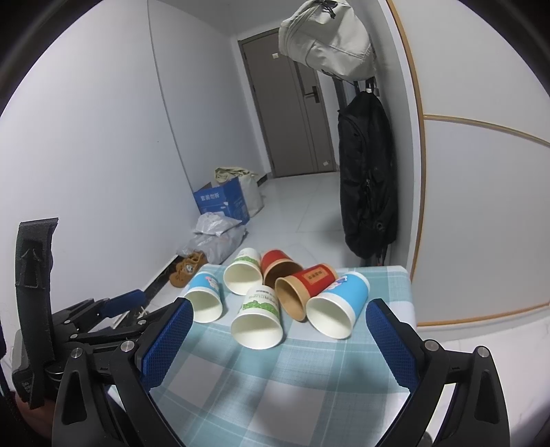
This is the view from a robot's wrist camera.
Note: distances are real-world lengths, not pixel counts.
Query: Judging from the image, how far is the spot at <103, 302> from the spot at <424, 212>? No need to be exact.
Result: ~51cm
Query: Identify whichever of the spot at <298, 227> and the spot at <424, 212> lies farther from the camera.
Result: the spot at <298, 227>
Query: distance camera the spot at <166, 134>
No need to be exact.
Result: ~123cm
